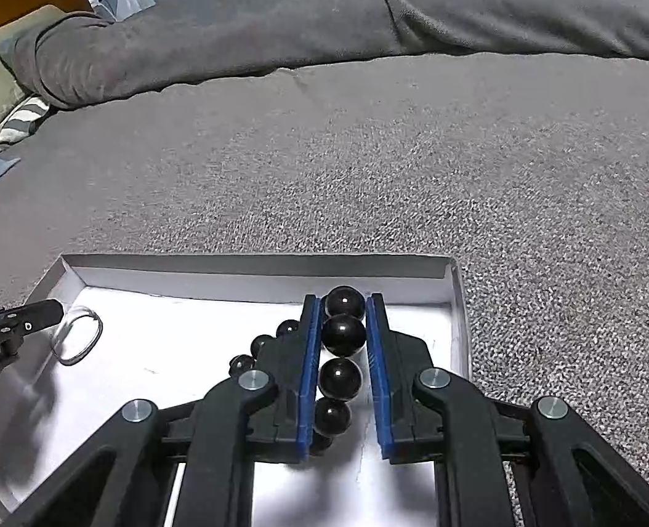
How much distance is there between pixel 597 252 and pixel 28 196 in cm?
68.5

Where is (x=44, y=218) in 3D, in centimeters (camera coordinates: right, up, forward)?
(-35.6, 4.4, 38.3)

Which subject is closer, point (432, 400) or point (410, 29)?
point (432, 400)

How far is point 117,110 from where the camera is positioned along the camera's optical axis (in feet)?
2.043

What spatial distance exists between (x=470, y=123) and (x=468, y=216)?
0.449 ft

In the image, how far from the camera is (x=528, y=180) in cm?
24.4

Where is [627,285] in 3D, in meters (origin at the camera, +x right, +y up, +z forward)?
(0.167, -0.018, 0.161)

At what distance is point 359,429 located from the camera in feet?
0.500

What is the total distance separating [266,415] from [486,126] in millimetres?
326

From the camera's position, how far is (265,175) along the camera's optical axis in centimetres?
32.8

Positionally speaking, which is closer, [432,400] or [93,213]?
[432,400]

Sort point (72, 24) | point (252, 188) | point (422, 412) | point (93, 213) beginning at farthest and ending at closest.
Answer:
point (72, 24) → point (93, 213) → point (252, 188) → point (422, 412)

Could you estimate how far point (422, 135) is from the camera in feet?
1.050

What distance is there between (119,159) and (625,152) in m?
0.580

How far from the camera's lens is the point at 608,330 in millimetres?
149

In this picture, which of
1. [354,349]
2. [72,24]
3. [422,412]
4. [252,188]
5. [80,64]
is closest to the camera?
[422,412]

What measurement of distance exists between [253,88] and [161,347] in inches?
17.19

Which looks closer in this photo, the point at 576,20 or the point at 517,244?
the point at 517,244

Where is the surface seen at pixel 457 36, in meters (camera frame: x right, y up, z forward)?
(0.194, 0.325, 0.454)

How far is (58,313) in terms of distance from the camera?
225 mm

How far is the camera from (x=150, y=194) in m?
0.356

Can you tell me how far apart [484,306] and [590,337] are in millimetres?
59

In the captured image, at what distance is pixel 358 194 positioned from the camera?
0.906 feet
